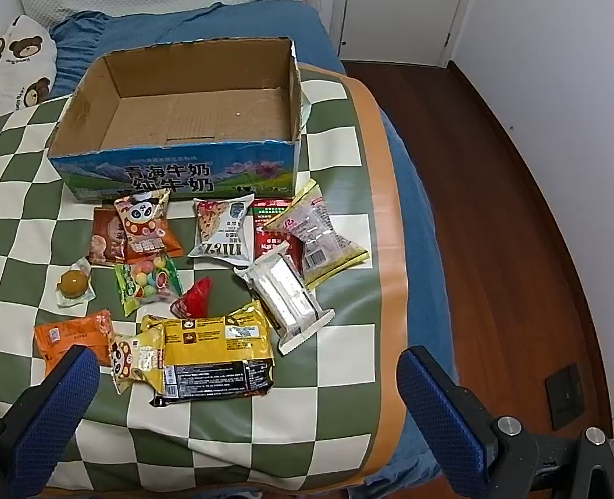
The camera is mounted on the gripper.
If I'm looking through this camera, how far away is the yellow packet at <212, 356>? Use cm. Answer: Maybe 38.6 centimetres.
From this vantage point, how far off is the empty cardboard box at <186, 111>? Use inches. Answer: 22.2 inches or so.
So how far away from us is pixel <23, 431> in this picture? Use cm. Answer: The depth is 5.6 centimetres.
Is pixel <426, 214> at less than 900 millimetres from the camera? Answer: Yes.
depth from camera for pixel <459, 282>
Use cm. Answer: Estimated at 144.1 centimetres.
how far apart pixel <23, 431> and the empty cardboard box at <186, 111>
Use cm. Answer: Around 59.7 centimetres, point to point.
